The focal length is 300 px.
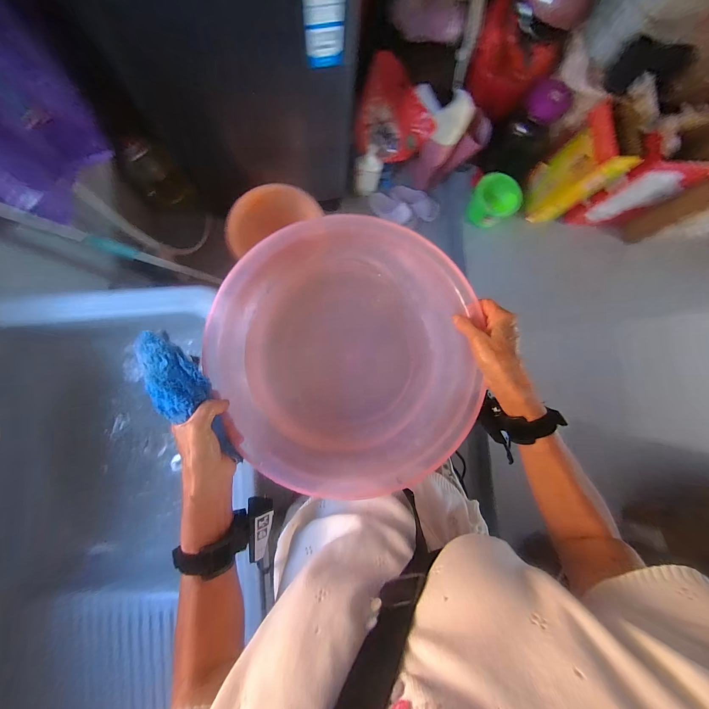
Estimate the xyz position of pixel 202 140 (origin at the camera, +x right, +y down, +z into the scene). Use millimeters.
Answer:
(-513, -724, 1019)

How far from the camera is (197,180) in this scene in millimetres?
1102

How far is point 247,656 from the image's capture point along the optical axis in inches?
8.88

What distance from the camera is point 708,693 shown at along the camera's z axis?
0.143m

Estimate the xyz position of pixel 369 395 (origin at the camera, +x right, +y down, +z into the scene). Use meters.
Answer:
(0.025, 0.068, 0.492)

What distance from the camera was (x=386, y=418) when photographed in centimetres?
48.3

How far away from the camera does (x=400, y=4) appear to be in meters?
0.927

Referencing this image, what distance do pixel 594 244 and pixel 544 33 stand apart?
34.71 inches

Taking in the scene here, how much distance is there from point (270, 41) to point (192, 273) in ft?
2.365

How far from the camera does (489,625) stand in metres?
0.192

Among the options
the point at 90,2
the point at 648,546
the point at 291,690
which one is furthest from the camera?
the point at 648,546

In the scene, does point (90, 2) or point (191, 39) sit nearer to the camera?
point (90, 2)

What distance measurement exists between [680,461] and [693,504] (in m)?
0.298

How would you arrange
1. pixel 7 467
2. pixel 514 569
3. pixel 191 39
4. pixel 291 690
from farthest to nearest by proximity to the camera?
1. pixel 191 39
2. pixel 7 467
3. pixel 514 569
4. pixel 291 690

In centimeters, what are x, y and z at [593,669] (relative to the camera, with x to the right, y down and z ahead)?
(12.5, 16.4, 15.7)

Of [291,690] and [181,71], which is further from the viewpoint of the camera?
[181,71]

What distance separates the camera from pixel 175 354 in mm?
314

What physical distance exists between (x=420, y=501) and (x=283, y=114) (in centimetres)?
123.9

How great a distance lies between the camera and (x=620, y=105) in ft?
3.101

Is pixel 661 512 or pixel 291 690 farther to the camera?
pixel 661 512

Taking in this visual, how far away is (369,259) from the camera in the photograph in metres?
0.461

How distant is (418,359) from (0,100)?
91.9 cm

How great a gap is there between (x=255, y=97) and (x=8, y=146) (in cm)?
68.3
